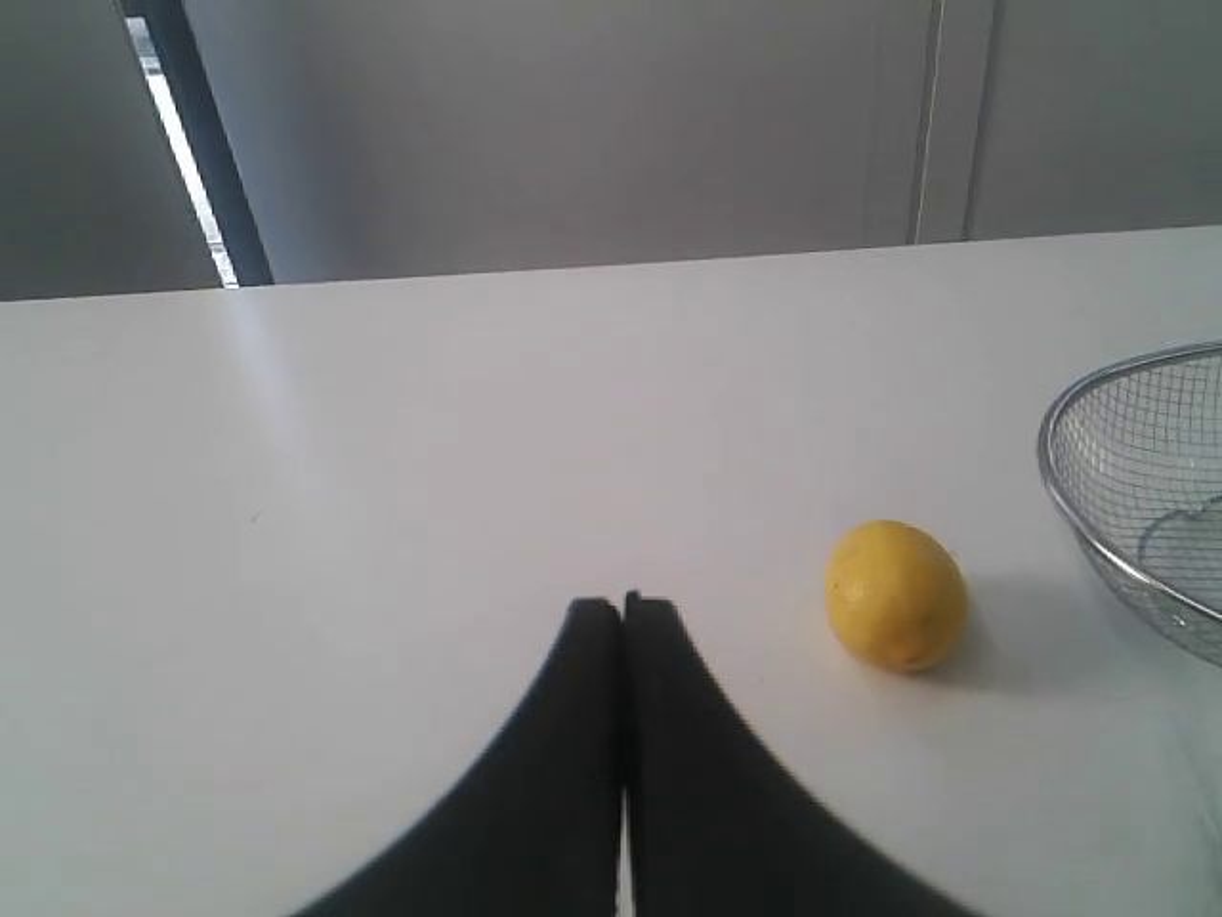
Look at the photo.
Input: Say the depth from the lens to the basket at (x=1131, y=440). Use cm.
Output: Close to 46.2 centimeters.
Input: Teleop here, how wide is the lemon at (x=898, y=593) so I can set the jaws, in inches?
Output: About 2.1 inches across.
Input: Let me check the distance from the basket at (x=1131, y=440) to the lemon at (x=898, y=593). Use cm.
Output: Close to 18.1 centimeters.
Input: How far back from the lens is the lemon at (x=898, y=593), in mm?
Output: Around 366 millimeters.
